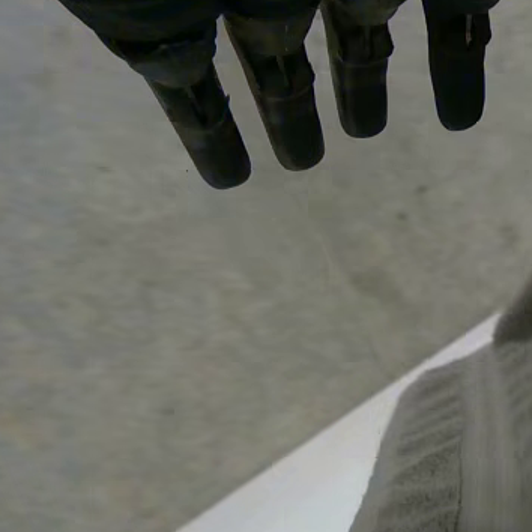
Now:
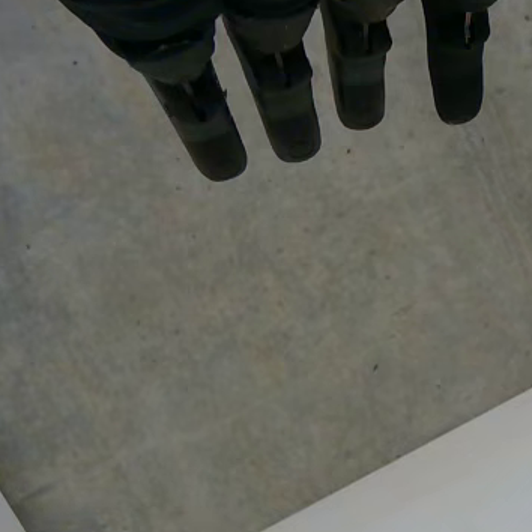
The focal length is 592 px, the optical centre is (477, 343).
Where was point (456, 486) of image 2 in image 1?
out of view
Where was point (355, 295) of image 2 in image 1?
[133, 333]
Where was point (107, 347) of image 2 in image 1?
out of view
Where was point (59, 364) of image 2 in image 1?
out of view
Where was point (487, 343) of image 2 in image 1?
[299, 368]
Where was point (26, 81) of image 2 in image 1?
out of view
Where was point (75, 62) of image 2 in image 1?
out of view
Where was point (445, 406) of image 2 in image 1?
[258, 443]
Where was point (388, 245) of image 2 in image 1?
[167, 273]
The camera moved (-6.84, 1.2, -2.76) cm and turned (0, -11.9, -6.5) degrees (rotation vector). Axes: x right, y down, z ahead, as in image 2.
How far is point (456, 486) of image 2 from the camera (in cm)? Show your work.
Same point in image 1: out of view, so can't triangulate
Depth ~ 52.5 cm
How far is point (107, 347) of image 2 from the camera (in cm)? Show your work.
Same point in image 1: out of view, so can't triangulate
Depth ~ 56.3 cm
